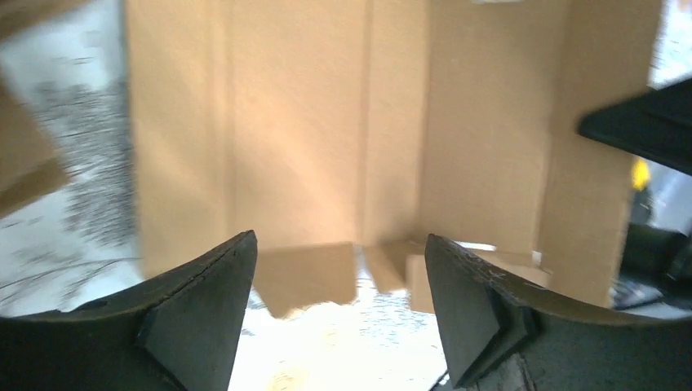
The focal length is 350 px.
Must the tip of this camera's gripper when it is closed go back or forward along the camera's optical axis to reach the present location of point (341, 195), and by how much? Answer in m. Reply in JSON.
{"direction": "forward", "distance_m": 0.099}

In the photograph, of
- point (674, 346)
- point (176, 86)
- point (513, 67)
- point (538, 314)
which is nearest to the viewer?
point (674, 346)

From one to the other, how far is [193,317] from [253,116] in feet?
0.494

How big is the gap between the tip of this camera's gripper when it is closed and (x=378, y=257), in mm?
116

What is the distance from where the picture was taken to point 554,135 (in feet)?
0.780

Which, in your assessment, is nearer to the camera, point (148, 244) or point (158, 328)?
point (158, 328)

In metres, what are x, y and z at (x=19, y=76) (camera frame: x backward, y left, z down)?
(-0.164, 0.155, -0.058)

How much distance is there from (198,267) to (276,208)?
0.419ft

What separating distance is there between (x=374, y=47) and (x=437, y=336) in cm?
24.5

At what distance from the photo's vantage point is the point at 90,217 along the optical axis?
0.184 m

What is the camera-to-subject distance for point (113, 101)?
0.595 ft

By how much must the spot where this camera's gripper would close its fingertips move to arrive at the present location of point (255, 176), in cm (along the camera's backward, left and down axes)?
(-7.0, 5.6, -3.3)

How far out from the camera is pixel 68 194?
0.178 metres

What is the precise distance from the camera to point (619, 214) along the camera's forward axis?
0.211 m

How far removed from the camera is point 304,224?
238mm

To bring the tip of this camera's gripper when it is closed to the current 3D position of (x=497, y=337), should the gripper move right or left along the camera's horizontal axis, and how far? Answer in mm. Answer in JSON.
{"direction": "right", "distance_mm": 37}

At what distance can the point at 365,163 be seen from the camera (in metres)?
0.253

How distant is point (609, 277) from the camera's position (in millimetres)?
213

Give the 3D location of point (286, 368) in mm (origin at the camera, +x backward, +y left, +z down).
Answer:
(-247, 44, 120)

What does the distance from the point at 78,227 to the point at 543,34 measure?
0.308 meters

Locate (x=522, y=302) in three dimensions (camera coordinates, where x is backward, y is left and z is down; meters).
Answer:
(-0.075, -0.038, 0.022)

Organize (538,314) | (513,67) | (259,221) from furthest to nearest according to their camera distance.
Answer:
1. (513,67)
2. (259,221)
3. (538,314)

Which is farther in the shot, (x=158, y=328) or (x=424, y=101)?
(x=424, y=101)

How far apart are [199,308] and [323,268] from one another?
0.472 feet

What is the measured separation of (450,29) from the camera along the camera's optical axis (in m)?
0.261

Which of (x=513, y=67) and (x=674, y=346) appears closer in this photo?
(x=674, y=346)

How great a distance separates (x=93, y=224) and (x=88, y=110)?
0.059 metres
